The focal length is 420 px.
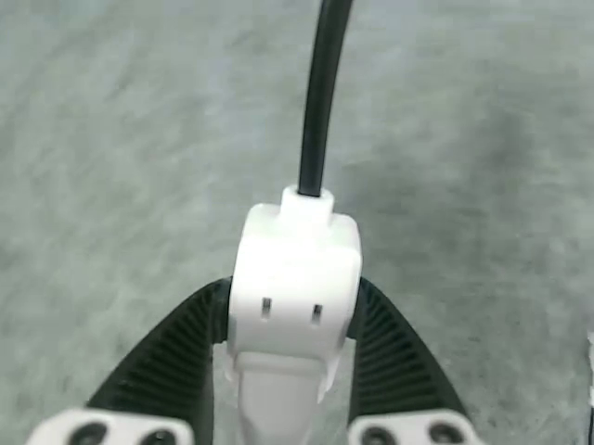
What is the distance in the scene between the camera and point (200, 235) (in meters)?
0.171

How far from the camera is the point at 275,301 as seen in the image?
0.113 meters

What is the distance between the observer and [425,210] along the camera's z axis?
0.599ft

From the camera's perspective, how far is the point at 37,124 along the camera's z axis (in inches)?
6.04

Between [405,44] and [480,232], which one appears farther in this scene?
[480,232]

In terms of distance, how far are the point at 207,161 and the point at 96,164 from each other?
0.135 feet

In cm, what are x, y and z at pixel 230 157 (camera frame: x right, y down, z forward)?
(-2.9, -2.6, 16.6)

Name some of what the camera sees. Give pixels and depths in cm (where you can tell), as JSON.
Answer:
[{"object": "black cord", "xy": [320, 93]}, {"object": "white outlet socket", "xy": [295, 269], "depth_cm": 11.2}]

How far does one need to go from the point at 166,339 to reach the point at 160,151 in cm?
8.8

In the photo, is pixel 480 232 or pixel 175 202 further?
pixel 480 232

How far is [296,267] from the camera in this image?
0.112m

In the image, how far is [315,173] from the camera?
0.361ft

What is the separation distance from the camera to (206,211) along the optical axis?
0.169 metres

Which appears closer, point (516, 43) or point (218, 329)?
point (218, 329)

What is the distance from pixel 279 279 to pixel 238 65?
0.090 metres

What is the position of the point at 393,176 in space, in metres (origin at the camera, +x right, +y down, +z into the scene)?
(0.038, -0.020, 0.177)

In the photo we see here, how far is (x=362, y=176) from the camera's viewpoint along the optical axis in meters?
0.175

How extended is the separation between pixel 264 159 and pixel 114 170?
5.7cm
